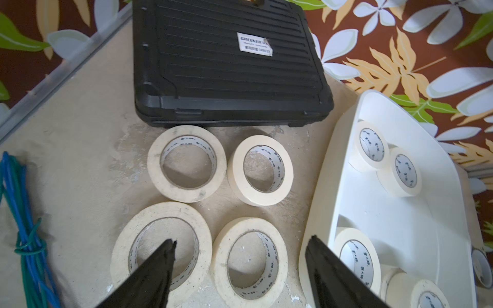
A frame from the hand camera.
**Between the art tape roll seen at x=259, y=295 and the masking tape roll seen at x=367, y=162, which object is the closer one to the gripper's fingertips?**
the art tape roll

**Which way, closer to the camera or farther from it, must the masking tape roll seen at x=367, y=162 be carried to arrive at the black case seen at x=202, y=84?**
closer

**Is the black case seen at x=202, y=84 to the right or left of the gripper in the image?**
left

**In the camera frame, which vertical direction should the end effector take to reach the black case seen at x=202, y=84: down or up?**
up

